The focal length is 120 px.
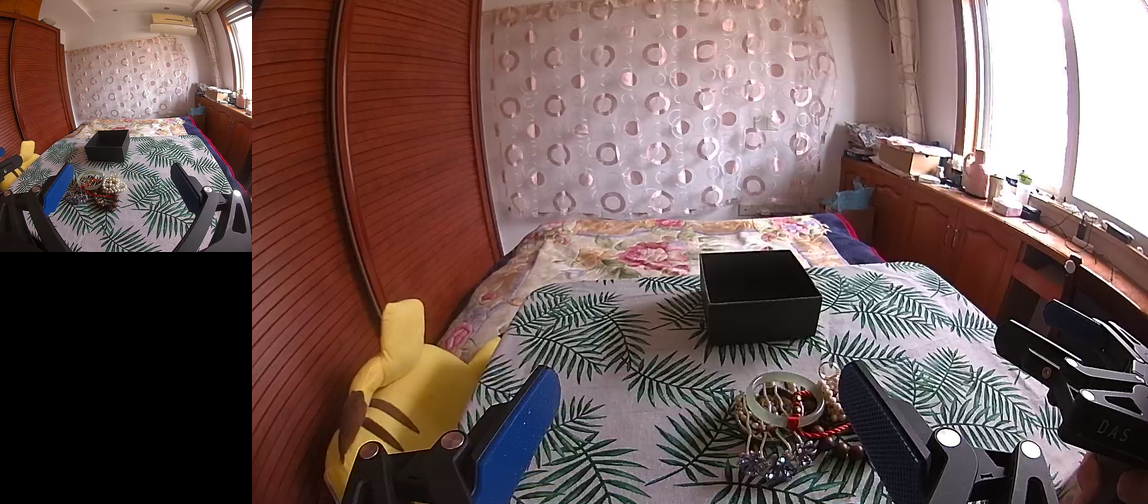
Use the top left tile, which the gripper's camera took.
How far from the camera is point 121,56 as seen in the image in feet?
6.242

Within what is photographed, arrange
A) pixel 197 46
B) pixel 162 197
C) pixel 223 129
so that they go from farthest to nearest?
pixel 197 46, pixel 223 129, pixel 162 197

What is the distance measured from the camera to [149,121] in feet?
4.858

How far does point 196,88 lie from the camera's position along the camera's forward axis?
6.283 ft

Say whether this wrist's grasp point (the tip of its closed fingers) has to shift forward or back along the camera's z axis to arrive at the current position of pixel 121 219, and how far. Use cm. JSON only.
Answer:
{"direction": "forward", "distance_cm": 5.3}

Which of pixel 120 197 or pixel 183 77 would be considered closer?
pixel 120 197

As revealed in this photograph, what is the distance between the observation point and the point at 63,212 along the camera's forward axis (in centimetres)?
19.2

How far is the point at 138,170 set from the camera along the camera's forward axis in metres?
0.316

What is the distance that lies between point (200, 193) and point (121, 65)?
222.7 cm

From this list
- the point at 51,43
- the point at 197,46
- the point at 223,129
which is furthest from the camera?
the point at 197,46

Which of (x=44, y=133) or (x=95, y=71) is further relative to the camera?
(x=95, y=71)

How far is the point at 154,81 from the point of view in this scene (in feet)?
6.600

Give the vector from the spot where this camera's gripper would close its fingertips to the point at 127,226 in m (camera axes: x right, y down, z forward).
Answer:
(0.009, 0.148, 0.038)

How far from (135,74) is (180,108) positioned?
1.056 m

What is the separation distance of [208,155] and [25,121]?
47.28 inches

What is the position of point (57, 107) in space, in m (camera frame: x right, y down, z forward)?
(-0.790, -0.227, 1.213)

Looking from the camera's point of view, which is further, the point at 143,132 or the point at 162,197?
the point at 143,132

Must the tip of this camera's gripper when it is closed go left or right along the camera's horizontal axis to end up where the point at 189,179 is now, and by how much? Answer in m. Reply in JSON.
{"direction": "right", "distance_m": 0.051}

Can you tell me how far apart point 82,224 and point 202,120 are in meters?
1.992

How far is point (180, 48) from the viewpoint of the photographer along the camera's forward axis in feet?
5.555

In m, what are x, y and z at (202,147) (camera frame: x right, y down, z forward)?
(0.282, 0.074, 0.366)

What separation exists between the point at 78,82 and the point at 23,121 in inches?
65.42

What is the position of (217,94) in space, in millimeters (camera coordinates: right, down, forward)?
(1273, -448, 1260)

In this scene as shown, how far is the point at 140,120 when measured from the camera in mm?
1565

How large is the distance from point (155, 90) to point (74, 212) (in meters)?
2.154

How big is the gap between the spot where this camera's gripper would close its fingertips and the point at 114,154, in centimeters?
23.2

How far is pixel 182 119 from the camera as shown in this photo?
142.5cm
